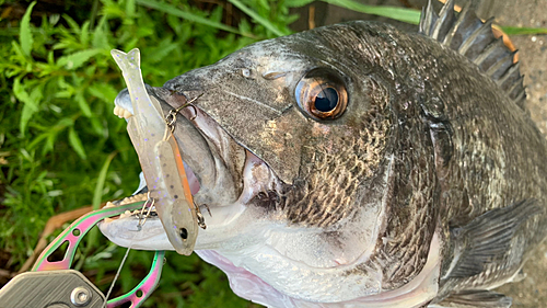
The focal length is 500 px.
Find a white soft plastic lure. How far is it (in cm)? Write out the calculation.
Pixel: (159, 158)
Opposite edges: (124, 53), (189, 252)
Apparent size = √((189 - 124)² + (252 - 53)²) = 209 px
Real size ≈ 7.0 cm
Distance = focal length · real size / apparent size = 500 · 7.0 / 209 = 16.7 cm
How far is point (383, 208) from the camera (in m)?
0.212
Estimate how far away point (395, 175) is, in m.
0.215
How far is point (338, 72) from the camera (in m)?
0.211
